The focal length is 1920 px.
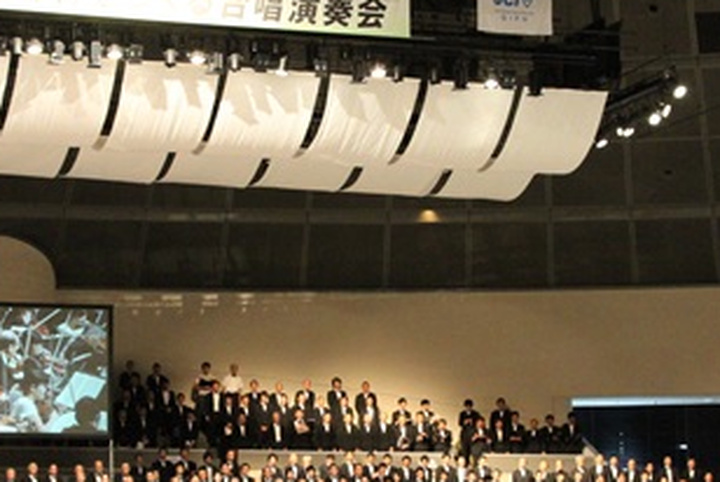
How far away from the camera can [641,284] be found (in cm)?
3658

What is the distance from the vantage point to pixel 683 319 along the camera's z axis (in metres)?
36.4

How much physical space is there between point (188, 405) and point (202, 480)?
453cm

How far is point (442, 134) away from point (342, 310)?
1164cm

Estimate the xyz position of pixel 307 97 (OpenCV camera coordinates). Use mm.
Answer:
(-685, -1870, 25049)

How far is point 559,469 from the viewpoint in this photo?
34096mm

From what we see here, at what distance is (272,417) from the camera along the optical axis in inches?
1332

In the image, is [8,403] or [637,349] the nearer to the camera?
[8,403]

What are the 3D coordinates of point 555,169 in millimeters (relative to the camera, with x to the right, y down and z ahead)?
(2697, -984, 26617)

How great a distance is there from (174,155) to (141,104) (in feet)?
6.26

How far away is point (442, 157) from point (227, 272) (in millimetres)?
11710

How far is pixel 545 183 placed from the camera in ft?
119

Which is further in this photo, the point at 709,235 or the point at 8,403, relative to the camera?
the point at 709,235

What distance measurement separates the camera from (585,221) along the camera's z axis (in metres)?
36.5

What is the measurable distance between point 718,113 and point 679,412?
20.2 ft

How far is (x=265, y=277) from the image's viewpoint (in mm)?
36976

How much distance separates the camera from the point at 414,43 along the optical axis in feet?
81.0

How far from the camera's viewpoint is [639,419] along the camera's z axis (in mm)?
37409

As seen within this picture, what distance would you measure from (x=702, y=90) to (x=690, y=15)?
4.74ft

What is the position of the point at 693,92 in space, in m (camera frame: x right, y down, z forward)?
(5.96, -2.65, 34.50)
